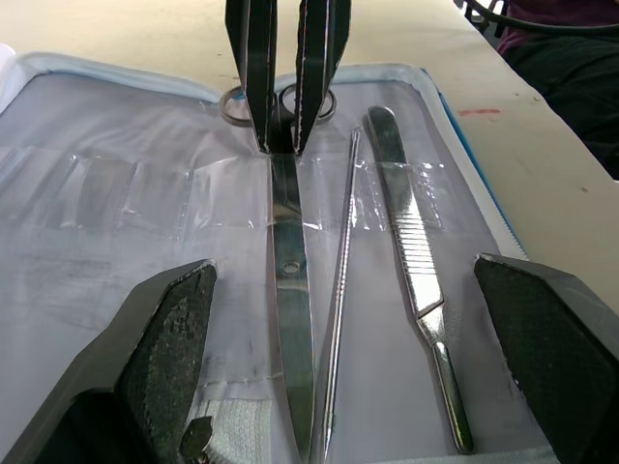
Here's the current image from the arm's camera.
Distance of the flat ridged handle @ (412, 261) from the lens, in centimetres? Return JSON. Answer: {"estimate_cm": 10.5}
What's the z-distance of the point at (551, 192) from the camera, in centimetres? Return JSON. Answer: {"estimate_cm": 13.0}
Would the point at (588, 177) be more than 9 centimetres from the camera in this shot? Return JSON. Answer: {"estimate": true}
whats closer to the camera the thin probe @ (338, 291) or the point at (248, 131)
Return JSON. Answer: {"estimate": "thin probe @ (338, 291)"}
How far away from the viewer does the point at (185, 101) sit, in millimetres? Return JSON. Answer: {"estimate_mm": 163}
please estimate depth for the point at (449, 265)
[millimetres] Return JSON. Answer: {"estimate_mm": 104}
